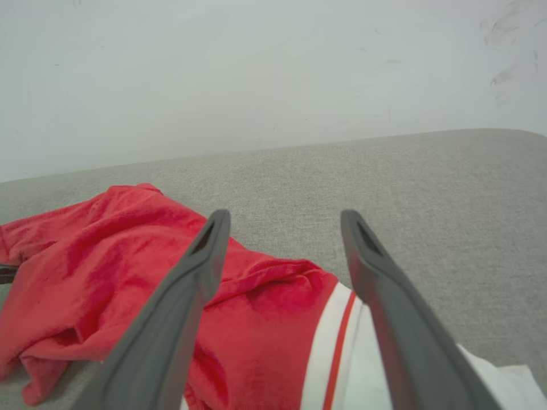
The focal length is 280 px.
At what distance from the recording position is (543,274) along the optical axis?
0.190m

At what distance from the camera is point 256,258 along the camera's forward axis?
192 millimetres

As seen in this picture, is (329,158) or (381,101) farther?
(381,101)

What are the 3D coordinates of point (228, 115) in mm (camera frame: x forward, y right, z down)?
(586, -95, -189)

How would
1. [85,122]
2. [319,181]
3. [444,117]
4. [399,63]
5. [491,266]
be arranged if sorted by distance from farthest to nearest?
[85,122] > [444,117] > [399,63] > [319,181] > [491,266]

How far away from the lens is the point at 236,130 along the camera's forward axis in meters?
0.604

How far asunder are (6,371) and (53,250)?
88mm

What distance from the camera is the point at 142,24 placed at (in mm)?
498

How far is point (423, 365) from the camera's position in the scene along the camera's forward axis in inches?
2.25

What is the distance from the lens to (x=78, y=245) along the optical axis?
0.205 metres

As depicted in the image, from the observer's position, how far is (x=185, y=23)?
0.491m

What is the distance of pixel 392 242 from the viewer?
0.233m

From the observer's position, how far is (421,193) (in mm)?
278

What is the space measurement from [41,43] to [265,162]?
53.7 centimetres

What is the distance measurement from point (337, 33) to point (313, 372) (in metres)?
0.529

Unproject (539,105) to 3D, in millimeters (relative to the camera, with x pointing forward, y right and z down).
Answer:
(512, 530, -198)

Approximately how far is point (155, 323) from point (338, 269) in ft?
0.573

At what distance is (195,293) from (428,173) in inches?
12.10

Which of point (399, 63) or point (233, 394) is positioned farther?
point (399, 63)

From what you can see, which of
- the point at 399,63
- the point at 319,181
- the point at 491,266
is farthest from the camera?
the point at 399,63

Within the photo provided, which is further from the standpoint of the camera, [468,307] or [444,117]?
[444,117]

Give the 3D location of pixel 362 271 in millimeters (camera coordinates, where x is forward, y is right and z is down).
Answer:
(82, 26, 20)

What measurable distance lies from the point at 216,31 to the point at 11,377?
1.771ft
